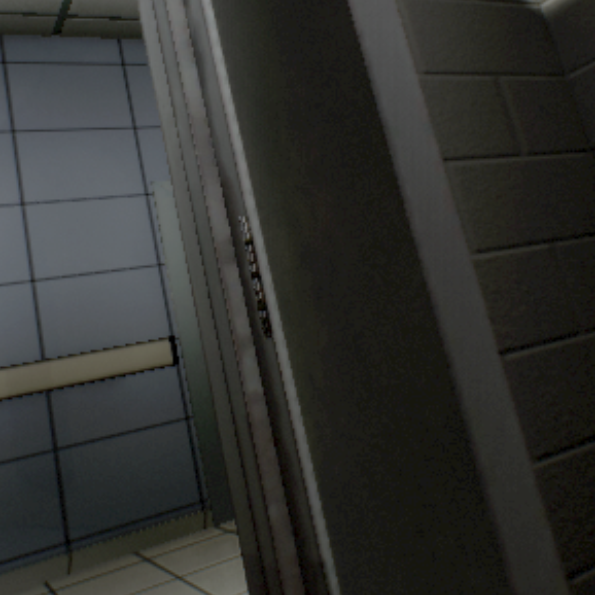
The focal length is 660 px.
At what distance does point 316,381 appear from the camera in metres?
0.84

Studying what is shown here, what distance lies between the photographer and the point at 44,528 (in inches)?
146

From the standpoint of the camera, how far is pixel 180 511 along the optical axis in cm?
412

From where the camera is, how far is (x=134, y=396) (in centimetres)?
408

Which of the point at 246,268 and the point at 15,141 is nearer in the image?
the point at 246,268

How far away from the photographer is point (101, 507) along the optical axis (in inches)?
153

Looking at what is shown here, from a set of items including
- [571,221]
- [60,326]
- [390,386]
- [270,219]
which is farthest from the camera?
[60,326]

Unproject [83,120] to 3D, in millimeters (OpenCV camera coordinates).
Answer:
(-1442, -1192, 4176)

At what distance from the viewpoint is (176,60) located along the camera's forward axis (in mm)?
975

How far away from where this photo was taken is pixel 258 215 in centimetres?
92

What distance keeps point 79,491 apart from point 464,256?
12.2 ft

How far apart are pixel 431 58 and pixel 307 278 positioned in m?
0.62

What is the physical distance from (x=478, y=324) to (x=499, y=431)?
8 centimetres

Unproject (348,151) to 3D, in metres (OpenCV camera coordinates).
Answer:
(0.05, -0.15, 0.64)

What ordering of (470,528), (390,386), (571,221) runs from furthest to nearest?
(571,221) → (390,386) → (470,528)

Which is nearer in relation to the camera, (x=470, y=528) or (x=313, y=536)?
(x=470, y=528)

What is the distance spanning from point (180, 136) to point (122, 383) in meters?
3.27

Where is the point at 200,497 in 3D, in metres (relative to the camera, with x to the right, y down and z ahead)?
(-0.61, 1.18, 4.20)

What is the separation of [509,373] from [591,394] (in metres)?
0.18

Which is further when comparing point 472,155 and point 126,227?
point 126,227

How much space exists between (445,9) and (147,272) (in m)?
3.28

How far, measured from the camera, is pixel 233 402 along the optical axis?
3.18ft

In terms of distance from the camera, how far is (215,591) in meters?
3.01
